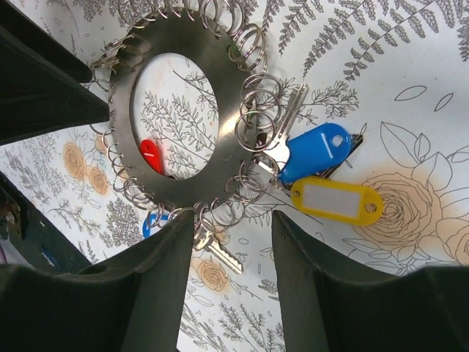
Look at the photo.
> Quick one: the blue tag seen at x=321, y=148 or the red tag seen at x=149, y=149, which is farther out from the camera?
the red tag
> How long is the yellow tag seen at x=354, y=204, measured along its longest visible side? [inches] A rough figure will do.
2 inches
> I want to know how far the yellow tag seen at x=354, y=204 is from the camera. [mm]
153 millimeters
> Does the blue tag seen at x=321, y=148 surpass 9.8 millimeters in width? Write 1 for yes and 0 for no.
1
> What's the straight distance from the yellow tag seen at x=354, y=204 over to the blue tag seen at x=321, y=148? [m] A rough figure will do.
0.03 meters
